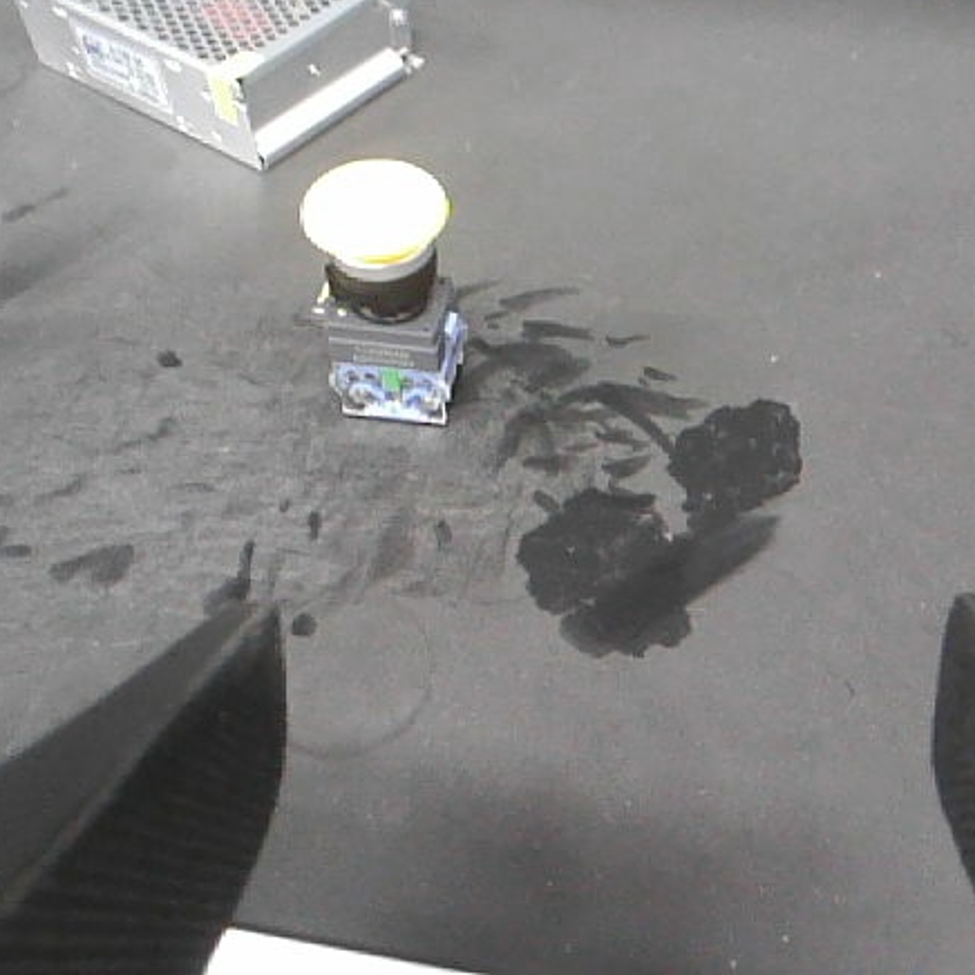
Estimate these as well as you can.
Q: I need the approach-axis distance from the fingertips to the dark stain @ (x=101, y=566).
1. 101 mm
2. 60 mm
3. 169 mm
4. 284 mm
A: 3
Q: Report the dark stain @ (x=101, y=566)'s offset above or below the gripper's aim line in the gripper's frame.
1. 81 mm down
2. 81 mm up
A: 1
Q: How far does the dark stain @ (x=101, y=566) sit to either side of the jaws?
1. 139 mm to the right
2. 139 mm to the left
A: 2
